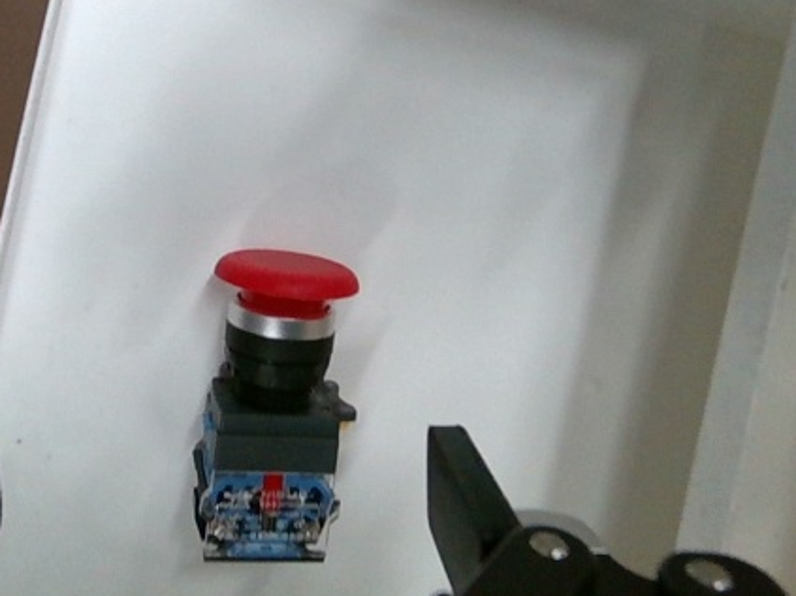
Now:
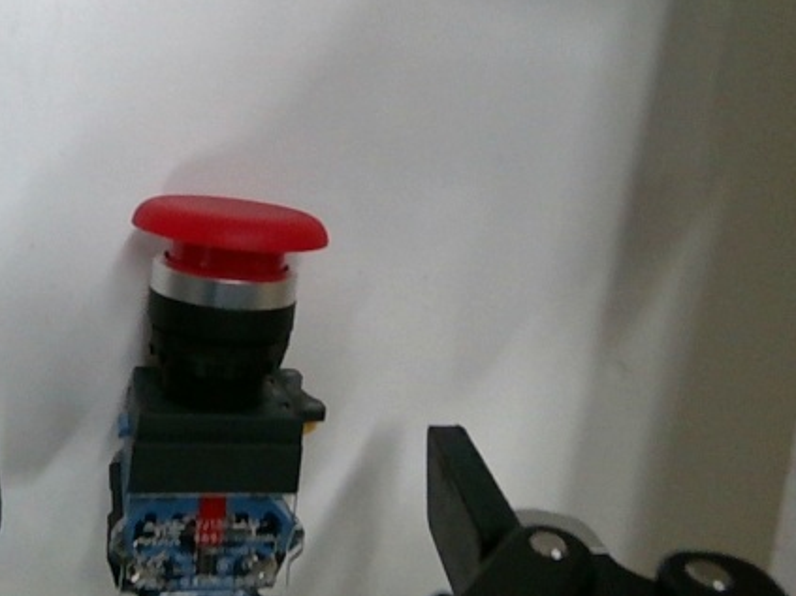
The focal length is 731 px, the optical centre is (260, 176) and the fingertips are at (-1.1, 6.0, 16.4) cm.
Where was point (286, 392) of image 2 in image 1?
[327, 398]
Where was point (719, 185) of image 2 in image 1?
[678, 231]
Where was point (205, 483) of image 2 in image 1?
[267, 465]
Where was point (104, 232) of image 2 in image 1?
[191, 274]
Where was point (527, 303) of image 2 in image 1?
[521, 330]
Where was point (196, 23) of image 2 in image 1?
[262, 117]
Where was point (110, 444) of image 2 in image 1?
[194, 434]
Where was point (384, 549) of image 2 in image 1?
[404, 515]
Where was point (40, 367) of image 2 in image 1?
[143, 375]
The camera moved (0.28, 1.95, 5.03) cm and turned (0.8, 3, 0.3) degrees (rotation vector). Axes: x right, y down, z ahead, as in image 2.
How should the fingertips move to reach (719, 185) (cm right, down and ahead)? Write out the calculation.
In image 1: (678, 231)
Lens distortion: small
Without the rotation = (678, 231) rotated by (-0.8, -3, -0.3) degrees = (629, 238)
Parallax in x = 629 - 719 = -90 px
Pixels from centre = 629 - 260 = 369 px
Depth = (focal length · move right - pixels from centre · move ahead) / parallax = (731 · 0.28 - 369 · 5.03) / (-90) = (204.68 - 1856.07) / (-90) = -1651.39 / (-90) = 18.3 cm
Right of the camera = (x - centre x) · depth / focal length = (719 - 260) · 18.3 / 731 = 11.5 cm
Down from the camera = (y - centre y) · depth / focal length = (185 - 176) · 18.3 / 731 = 0.2 cm
Offset = (right, down, depth) - fingertips = (11.5, 0.2, 18.3) - (-1.1, 6.0, 16.4) = (12.6, -5.8, 1.9) cm
Between the fingers? no
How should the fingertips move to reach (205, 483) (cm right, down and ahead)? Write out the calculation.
In image 1: (267, 465)
Lens distortion: small
Without the rotation = (267, 465) rotated by (-0.8, -3, -0.3) degrees = (230, 477)
Parallax in x = 230 - 205 = 25 px
Pixels from centre = 230 - 260 = -30 px
Depth = (focal length · move right - pixels from centre · move ahead) / parallax = (731 · 0.28 - (-30) · 5.03) / 25 = (204.68 - (-150.9)) / 25 = 355.58 / 25 = 14.2 cm
Right of the camera = (x - centre x) · depth / focal length = (205 - 260) · 14.2 / 731 = -1.1 cm
Down from the camera = (y - centre y) · depth / focal length = (483 - 176) · 14.2 / 731 = 6.0 cm
Offset = (right, down, depth) - fingertips = (-1.1, 6.0, 14.2) - (-1.1, 6.0, 16.4) = (0.0, 0.0, -2.2) cm
Between the fingers? yes
